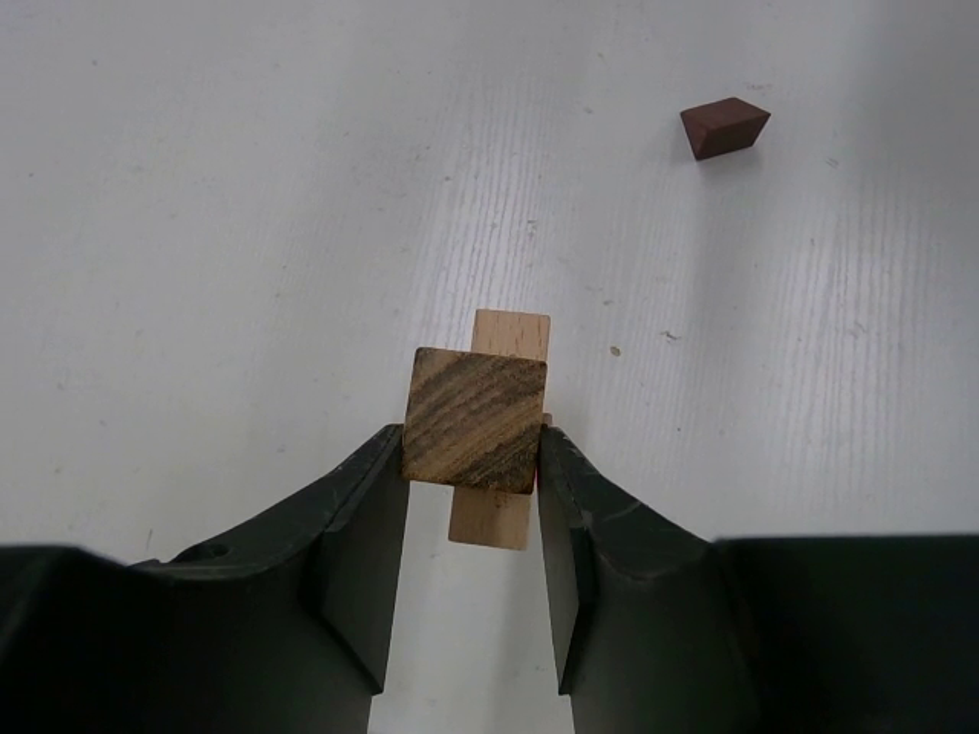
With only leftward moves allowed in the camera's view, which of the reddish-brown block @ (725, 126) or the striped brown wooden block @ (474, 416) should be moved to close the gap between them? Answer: the reddish-brown block
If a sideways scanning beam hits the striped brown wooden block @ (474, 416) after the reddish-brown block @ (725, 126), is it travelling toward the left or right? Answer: left
